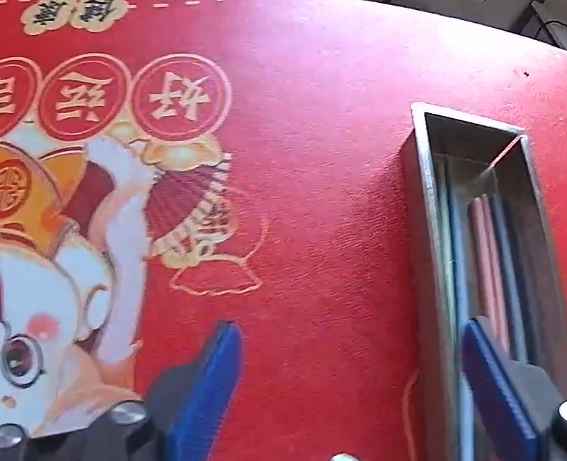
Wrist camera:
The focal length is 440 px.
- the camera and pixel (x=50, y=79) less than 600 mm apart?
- Yes.
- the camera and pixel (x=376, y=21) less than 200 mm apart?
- No.
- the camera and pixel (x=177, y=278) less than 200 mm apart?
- No.
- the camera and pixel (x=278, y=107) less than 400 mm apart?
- Yes.
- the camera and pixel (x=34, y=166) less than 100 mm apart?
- No.
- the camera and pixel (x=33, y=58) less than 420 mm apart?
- Yes.
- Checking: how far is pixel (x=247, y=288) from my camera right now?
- 250 mm.
